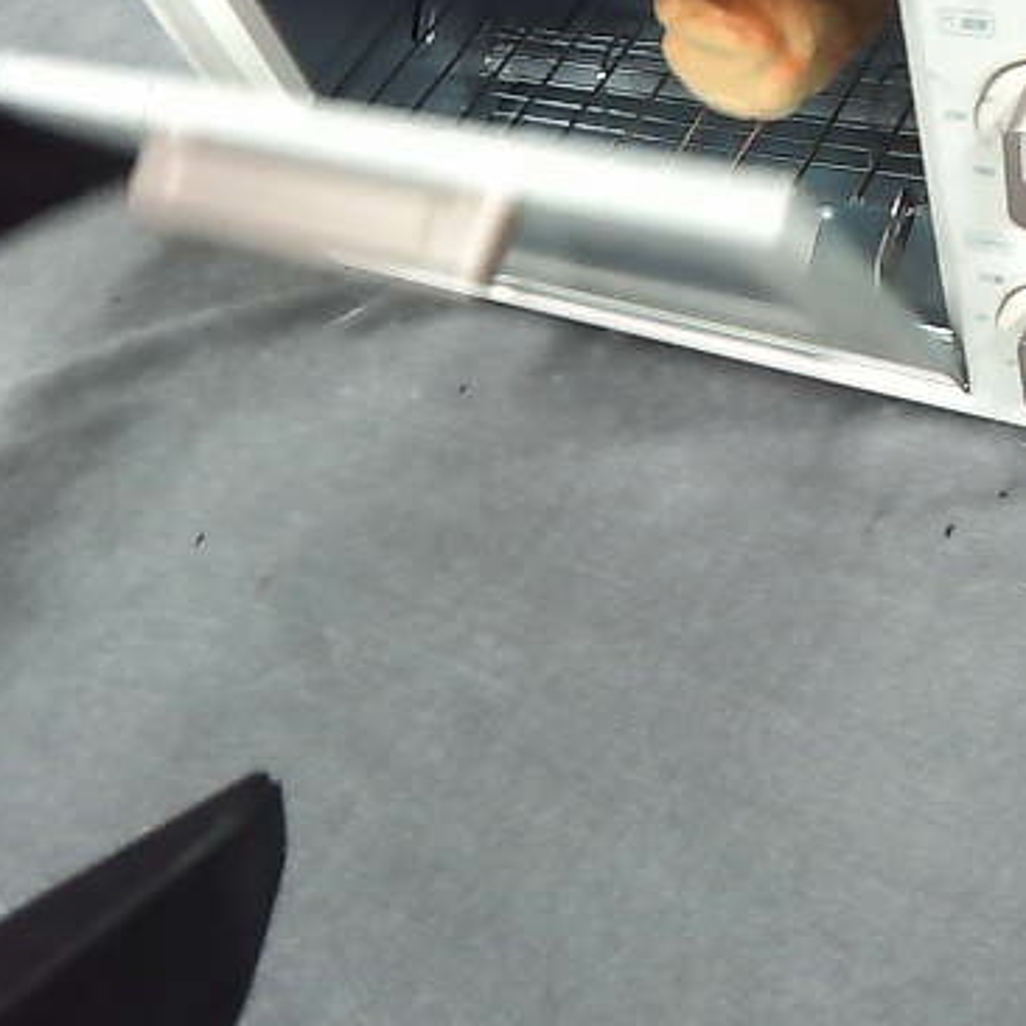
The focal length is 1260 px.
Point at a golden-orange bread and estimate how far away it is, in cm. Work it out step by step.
Position in the image: (761, 26)
Opposite edges: (666, 30), (868, 41)
Apparent span = √((868 - 666)² + (41 - 30)²) = 202 px
True span ≈ 6.4 cm
Distance = focal length · true span / apparent span = 1260 · 6.4 / 202 = 39.9 cm
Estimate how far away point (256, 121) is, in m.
0.359
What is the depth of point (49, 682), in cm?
49.5
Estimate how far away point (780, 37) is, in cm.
38.8
